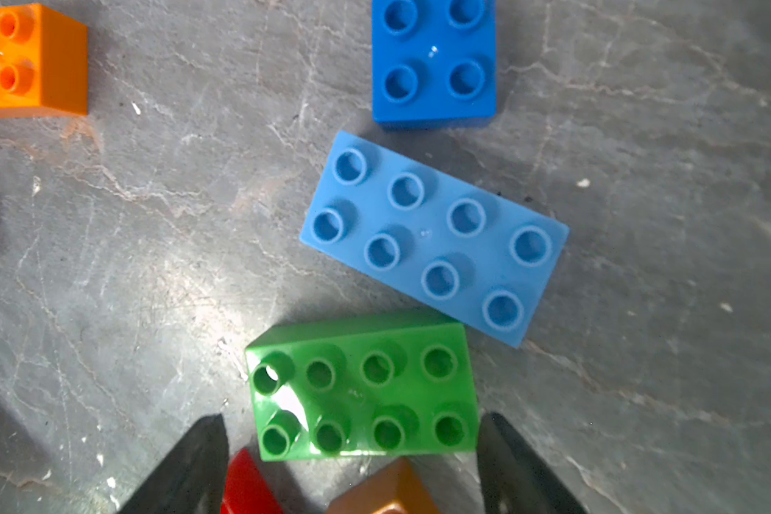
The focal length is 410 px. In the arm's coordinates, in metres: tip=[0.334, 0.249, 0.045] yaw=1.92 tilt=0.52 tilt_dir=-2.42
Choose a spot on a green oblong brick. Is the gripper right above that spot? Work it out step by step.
Green oblong brick: pixel (365, 389)
Going straight down, the gripper lands at: (364, 404)
Gap right in the image ≈ 0.000 m
Gap up in the image ≈ 0.004 m
Image right, in the arm's axes = (cos(yaw), sin(yaw)) = (cos(1.92), sin(1.92)) = (-0.342, 0.940)
Image up, in the arm's axes = (-sin(yaw), cos(yaw)) = (-0.940, -0.342)
Move = gap right × image right + gap up × image up = 0.000 × (-0.342, 0.940) + 0.004 × (-0.940, -0.342) = (-0.004, -0.001) m
New position = tip + move = (0.334, 0.249) + (-0.004, -0.001) = (0.330, 0.248) m
Length of the move = √((-0.004)² + (-0.001)²) = 0.004 m
Lined up (within 0.02 m)? 0.004 < 0.02, so yes
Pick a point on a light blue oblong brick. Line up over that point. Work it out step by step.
Light blue oblong brick: pixel (434, 237)
Going straight down, the gripper lands at: (364, 404)
Gap right in the image ≈ 0.018 m
Gap up in the image ≈ 0.043 m
Image right, in the arm's axes = (cos(yaw), sin(yaw)) = (cos(1.92), sin(1.92)) = (-0.342, 0.940)
Image up, in the arm's axes = (-sin(yaw), cos(yaw)) = (-0.940, -0.342)
Move = gap right × image right + gap up × image up = 0.018 × (-0.342, 0.940) + 0.043 × (-0.940, -0.342) = (-0.047, 0.002) m
New position = tip + move = (0.334, 0.249) + (-0.047, 0.002) = (0.287, 0.251) m
Length of the move = √((-0.047)² + 0.002²) = 0.047 m
Already lined up (within 0.02 m)? 0.047 ≥ 0.02, so no
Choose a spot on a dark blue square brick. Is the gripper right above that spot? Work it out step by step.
Dark blue square brick: pixel (434, 52)
Going straight down, the gripper lands at: (364, 404)
Gap right in the image ≈ 0.018 m
Gap up in the image ≈ 0.087 m
Image right, in the arm's axes = (cos(yaw), sin(yaw)) = (cos(1.92), sin(1.92)) = (-0.342, 0.940)
Image up, in the arm's axes = (-sin(yaw), cos(yaw)) = (-0.940, -0.342)
Move = gap right × image right + gap up × image up = 0.018 × (-0.342, 0.940) + 0.087 × (-0.940, -0.342) = (-0.088, -0.013) m
New position = tip + move = (0.334, 0.249) + (-0.088, -0.013) = (0.246, 0.236) m
Length of the move = √((-0.088)² + (-0.013)²) = 0.089 m
Lined up (within 0.02 m)? 0.089 ≥ 0.02, so no
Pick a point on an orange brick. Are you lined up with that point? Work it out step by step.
Orange brick: pixel (7, 59)
Going straight down, the gripper lands at: (364, 404)
Gap right in the image ≈ -0.124 m
Gap up in the image ≈ 0.096 m
Image right, in the arm's axes = (cos(yaw), sin(yaw)) = (cos(1.92), sin(1.92)) = (-0.342, 0.940)
Image up, in the arm's axes = (-sin(yaw), cos(yaw)) = (-0.940, -0.342)
Move = gap right × image right + gap up × image up = -0.124 × (-0.342, 0.940) + 0.096 × (-0.940, -0.342) = (-0.048, -0.149) m
New position = tip + move = (0.334, 0.249) + (-0.048, -0.149) = (0.286, 0.100) m
Length of the move = √((-0.048)² + (-0.149)²) = 0.157 m
Lined up (within 0.02 m)? 0.157 ≥ 0.02, so no
